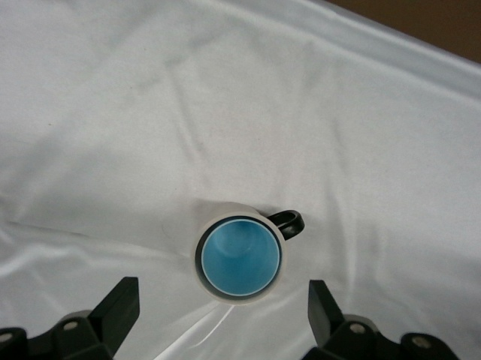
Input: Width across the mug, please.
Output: 3.4 inches
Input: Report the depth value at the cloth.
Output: 13.6 inches
